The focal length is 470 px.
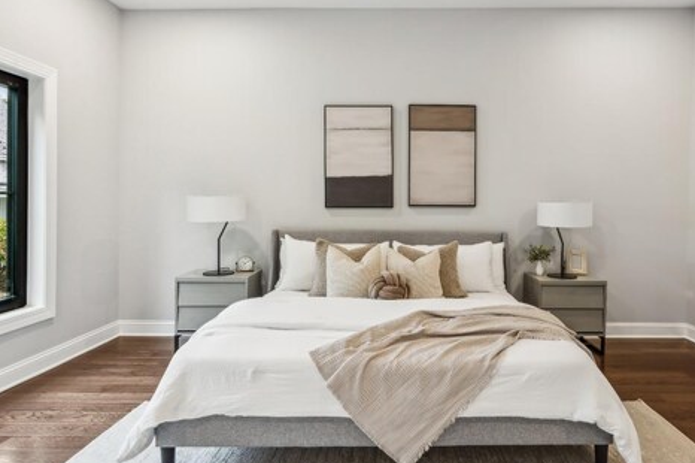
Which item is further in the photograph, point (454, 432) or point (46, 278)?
point (46, 278)

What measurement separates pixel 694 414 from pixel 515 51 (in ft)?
10.3

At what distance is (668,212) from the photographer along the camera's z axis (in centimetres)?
412

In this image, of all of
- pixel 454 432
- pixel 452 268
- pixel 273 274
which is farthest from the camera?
pixel 273 274

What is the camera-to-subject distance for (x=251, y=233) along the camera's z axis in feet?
14.8

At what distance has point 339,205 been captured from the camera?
173 inches

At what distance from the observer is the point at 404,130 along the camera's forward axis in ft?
14.1

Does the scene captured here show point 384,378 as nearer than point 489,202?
Yes

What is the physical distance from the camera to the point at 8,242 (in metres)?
3.67

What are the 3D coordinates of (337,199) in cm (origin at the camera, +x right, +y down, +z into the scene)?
(-8, -30, 439)

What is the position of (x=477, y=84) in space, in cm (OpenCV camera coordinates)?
(121, -136, 422)

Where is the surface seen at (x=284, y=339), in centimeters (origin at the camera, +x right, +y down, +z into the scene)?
(-31, 53, 245)

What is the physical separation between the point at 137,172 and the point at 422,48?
2.88 meters

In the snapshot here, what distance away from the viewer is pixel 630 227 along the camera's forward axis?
13.7ft

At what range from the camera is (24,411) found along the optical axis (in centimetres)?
307

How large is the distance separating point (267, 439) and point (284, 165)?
2.72 metres

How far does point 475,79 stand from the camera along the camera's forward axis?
422 cm

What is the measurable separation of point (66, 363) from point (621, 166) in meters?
4.93

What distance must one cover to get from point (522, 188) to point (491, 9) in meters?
1.67

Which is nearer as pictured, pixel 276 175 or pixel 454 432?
pixel 454 432

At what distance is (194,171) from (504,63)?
120 inches

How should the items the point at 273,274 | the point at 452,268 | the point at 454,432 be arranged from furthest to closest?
1. the point at 273,274
2. the point at 452,268
3. the point at 454,432

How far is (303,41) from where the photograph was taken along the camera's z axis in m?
4.35
